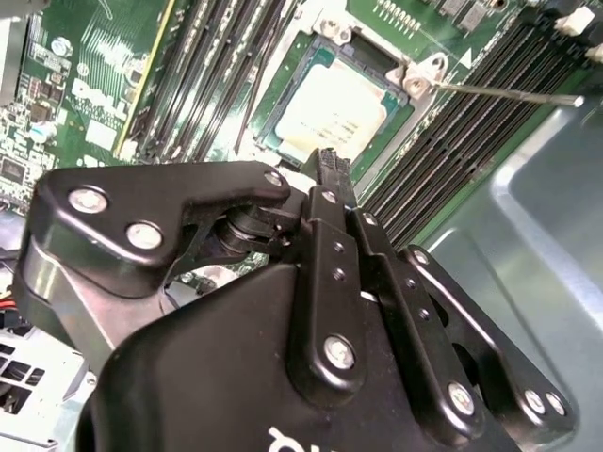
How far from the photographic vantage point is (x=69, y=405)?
0.596 ft

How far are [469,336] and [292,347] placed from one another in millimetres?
62

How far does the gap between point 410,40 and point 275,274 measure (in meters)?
0.132

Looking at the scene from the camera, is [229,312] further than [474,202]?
No

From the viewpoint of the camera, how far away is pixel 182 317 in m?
0.066

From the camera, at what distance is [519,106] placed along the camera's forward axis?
0.178 metres

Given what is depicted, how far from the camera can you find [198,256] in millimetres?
104

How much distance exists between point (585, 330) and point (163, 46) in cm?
18.6

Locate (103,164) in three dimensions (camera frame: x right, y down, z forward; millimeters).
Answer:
(-105, -32, 199)

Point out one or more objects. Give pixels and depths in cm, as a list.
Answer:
- thin locking lever (509,92): 12.9 cm

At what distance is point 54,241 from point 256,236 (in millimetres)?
59

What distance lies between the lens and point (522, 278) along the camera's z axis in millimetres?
158

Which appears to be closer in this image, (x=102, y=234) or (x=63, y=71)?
(x=102, y=234)

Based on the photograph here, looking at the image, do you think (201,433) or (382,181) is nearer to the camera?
(201,433)

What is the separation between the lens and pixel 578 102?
10.4 centimetres

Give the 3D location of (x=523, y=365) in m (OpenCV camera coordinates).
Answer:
(0.059, 0.037, 0.097)

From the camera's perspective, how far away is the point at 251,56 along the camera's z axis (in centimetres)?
16.7

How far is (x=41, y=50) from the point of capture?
0.549ft
